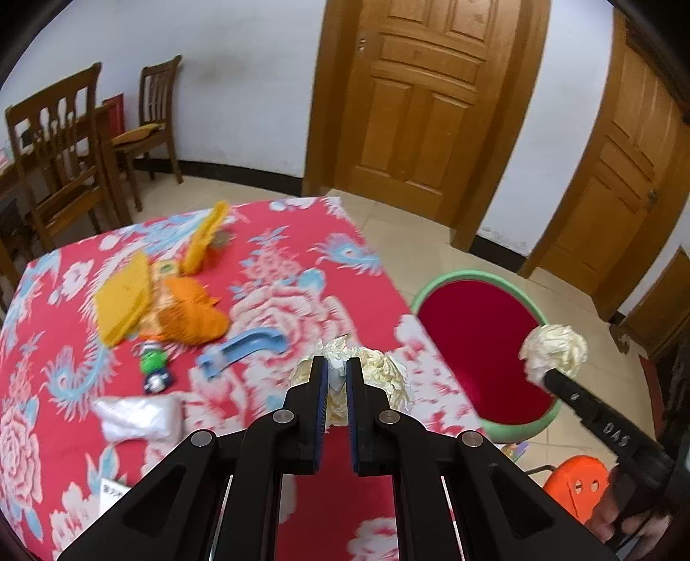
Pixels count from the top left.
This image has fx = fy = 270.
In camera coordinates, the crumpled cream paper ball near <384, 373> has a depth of 127 millimetres.
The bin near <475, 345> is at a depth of 439 millimetres.
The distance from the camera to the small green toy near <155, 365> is 170 millimetres.
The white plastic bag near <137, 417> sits 130 millimetres from the camera.
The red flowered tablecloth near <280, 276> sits 276 millimetres from the camera.
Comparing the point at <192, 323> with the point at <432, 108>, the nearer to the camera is the point at <192, 323>.
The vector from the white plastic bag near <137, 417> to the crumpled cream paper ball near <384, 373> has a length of 167 millimetres.
